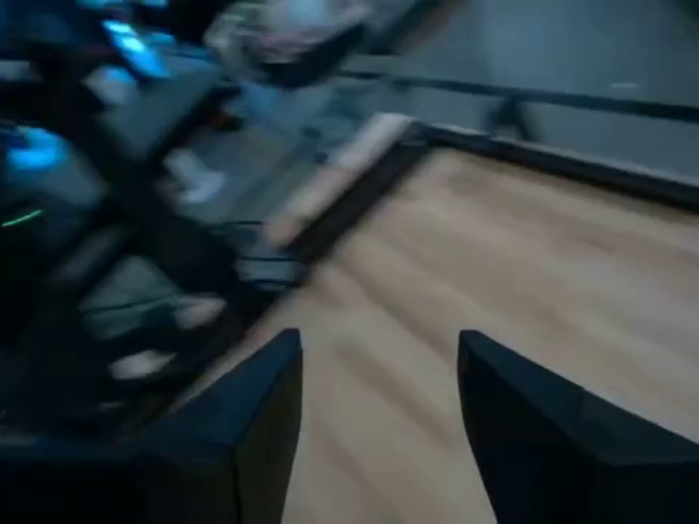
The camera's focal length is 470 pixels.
### Tell me: point <425, 66> or point <338, 450>, which is nearer the camera?
point <338, 450>

### What's the camera depth reading for point <56, 101> (inches)? Leave out the unit.
19.0

### Pick the nearer of point <517, 288> and point <54, 322>.
point <54, 322>

### How far is point <423, 488> from where the picture was taken (inches)? Leave out the unit.
15.9

### Does point <385, 364> lie beyond 30 in of the camera? Yes or no?
No.

### So how far is point <54, 322> from point <517, 288> (inches)? Leave out the unit.
16.1

